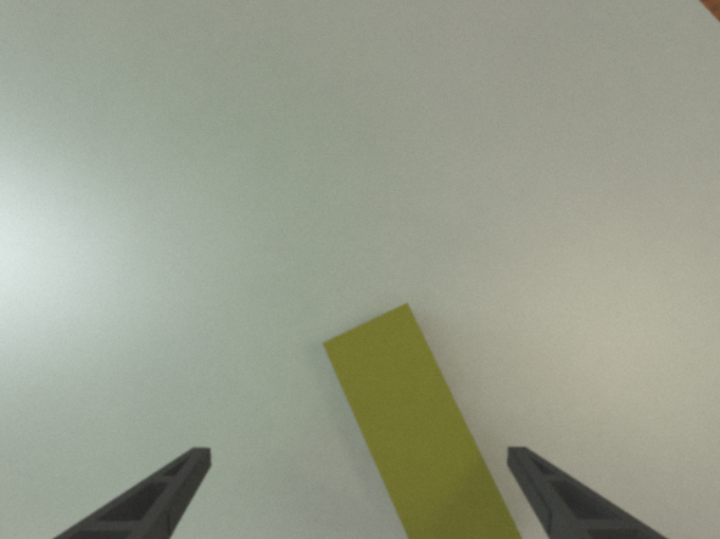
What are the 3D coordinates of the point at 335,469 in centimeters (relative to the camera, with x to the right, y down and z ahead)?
(-1.0, 8.4, 19.3)

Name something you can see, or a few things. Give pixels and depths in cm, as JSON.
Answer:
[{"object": "block", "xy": [430, 464], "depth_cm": 15.5}]

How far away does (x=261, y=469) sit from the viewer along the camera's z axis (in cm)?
19.7

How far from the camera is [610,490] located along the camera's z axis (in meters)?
0.177

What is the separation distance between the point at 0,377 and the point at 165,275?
0.312 feet

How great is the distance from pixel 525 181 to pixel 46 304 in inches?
9.14

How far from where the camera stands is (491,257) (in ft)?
0.655

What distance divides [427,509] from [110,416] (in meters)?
0.150

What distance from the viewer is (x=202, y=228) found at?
22.1 cm

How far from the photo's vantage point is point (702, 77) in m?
0.201

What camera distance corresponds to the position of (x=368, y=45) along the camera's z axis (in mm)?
226

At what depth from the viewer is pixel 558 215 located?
0.652 ft

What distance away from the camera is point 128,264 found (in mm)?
223

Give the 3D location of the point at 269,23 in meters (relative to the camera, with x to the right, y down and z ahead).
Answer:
(-0.045, -0.122, 0.236)
